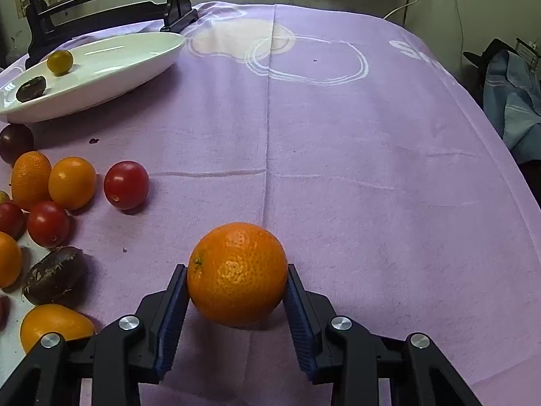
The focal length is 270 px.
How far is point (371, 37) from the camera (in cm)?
32.8
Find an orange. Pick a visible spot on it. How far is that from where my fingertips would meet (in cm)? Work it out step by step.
Where the fingertips would meet: pixel (238, 278), depth ≈ 12.9 cm
Orange: pixel (235, 280), depth ≈ 9.5 cm
Forward = object depth - fingertip depth = 9.5 - 12.9 = -3.4 cm
Right of the fingertips ≈ -0.1 cm
Down from the fingertips ≈ -0.9 cm
Total distance = √(forward² + right² + down²) = √((-3.4)² + (-0.1)² + (-0.9)²) = 3.5 cm
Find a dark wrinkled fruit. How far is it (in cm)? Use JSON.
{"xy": [61, 269], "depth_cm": 10.9}
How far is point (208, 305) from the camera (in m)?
0.098
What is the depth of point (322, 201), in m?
0.160
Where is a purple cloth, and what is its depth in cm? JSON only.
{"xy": [322, 128], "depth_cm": 20.2}
